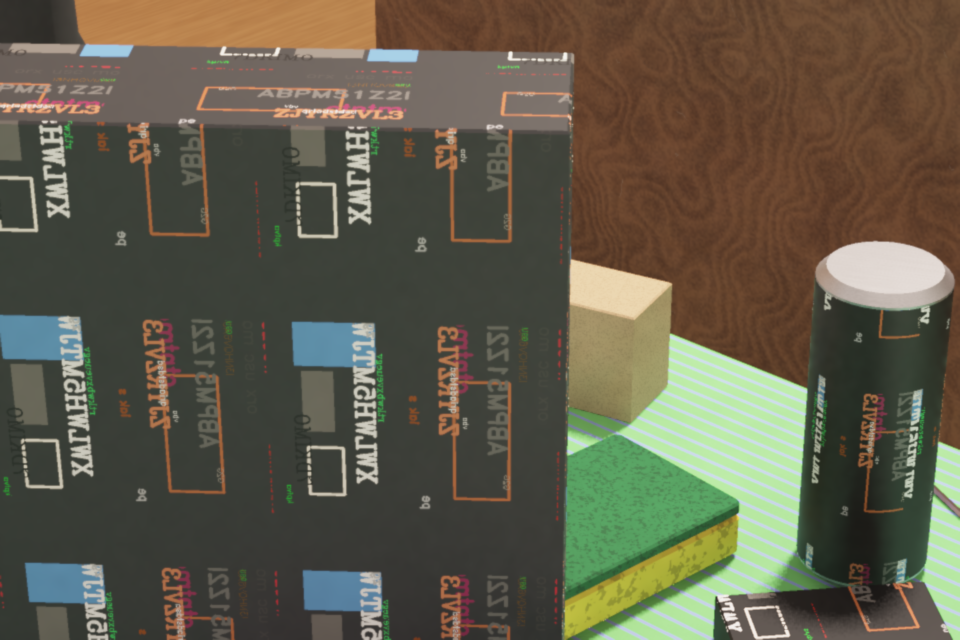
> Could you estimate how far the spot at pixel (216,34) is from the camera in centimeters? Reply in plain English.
The camera is 346.9 cm from the spot at pixel (216,34).
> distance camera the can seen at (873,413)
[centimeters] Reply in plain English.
Roughly 92.0 cm.
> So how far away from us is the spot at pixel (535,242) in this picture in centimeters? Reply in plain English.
Its depth is about 67.2 cm.
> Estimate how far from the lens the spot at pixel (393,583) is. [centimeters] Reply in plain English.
About 72.8 cm from the camera.
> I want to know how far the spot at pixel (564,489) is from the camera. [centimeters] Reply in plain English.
It's about 71.2 cm away.
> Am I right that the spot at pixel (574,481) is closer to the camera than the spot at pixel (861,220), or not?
Yes
